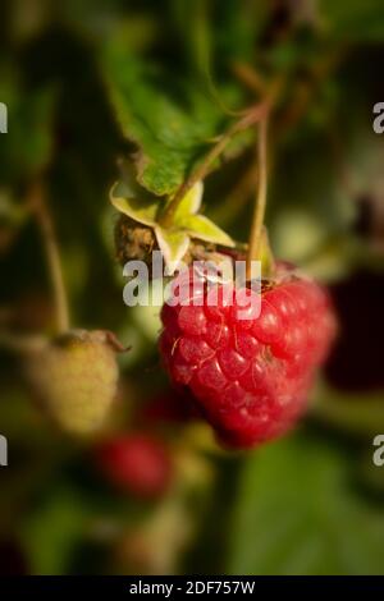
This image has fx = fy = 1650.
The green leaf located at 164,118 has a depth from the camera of 21 cm.
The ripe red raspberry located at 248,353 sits 19 cm from the camera.
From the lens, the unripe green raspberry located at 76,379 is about 20 cm away.
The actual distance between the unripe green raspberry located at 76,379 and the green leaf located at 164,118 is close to 4 cm.
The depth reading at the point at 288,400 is 19 cm.
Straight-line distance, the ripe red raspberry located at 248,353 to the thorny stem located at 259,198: 2 cm.
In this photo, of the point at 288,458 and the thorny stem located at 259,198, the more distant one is the point at 288,458.
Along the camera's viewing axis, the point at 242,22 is 24 cm out.
